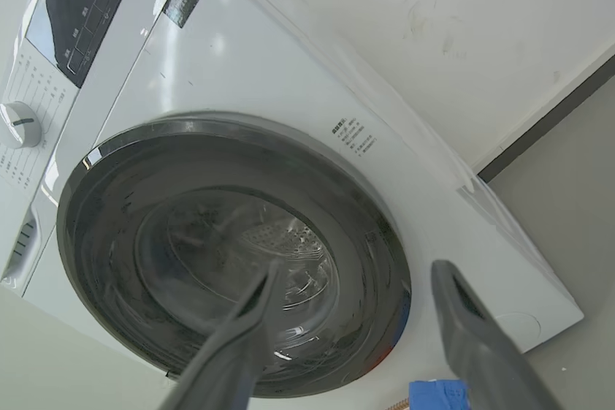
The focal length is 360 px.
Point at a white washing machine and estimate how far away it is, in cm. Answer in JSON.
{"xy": [204, 149], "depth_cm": 38.3}
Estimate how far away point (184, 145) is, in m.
0.381
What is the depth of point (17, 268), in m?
0.552
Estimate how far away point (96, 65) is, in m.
0.389
